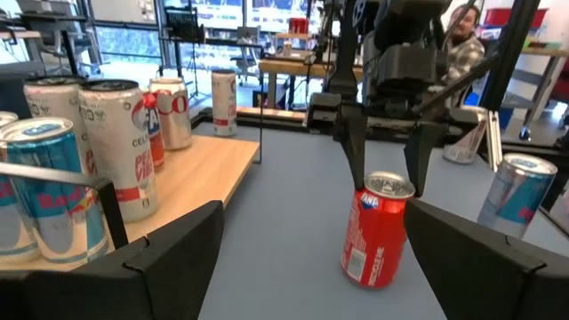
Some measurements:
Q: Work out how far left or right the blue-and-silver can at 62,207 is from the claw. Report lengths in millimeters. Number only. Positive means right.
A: -202
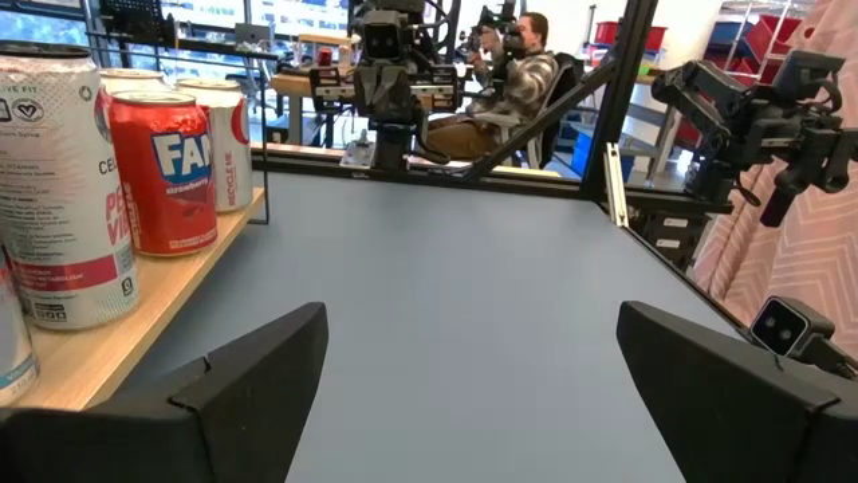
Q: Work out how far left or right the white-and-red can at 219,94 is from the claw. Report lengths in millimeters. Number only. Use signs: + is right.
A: -217
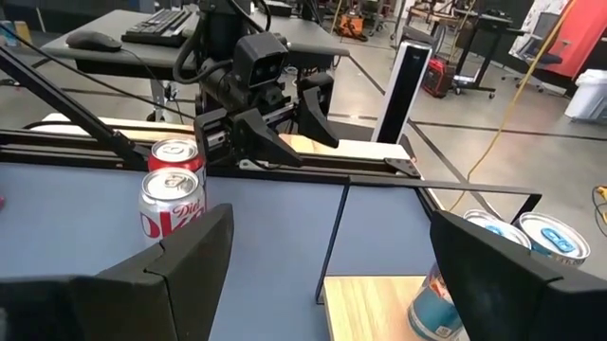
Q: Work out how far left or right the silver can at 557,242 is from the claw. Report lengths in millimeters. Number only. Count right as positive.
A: +192
